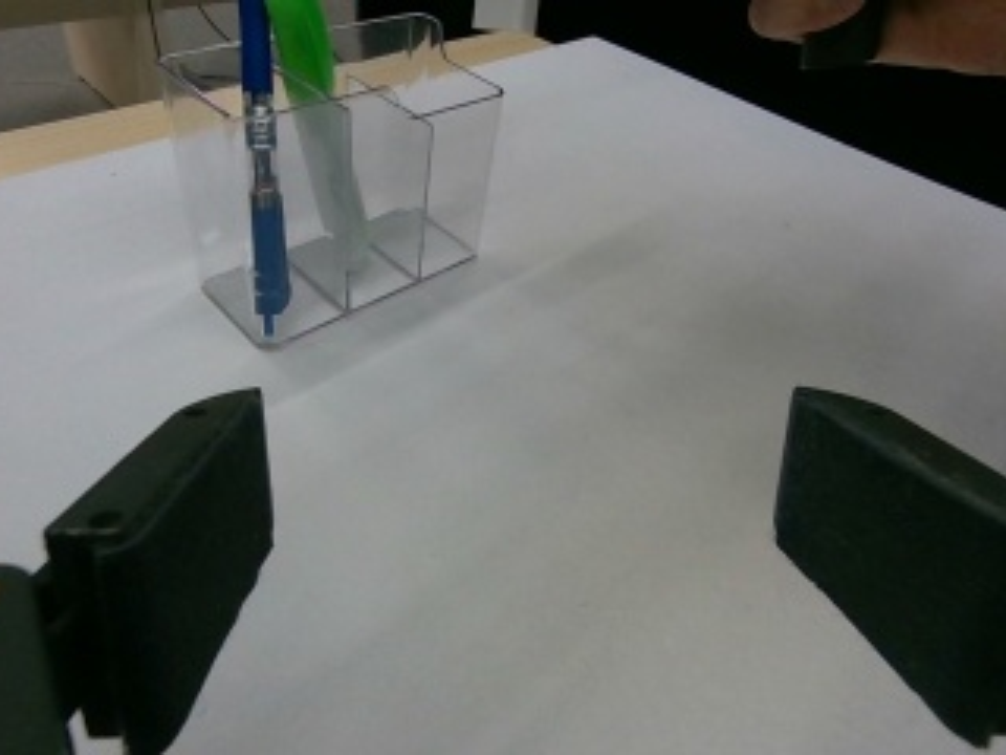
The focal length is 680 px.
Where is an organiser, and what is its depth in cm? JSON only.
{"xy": [385, 143], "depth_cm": 26.0}
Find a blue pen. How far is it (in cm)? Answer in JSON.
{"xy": [256, 39], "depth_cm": 25.1}
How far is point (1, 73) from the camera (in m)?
1.927
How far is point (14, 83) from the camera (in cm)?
189.4
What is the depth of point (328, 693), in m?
0.190
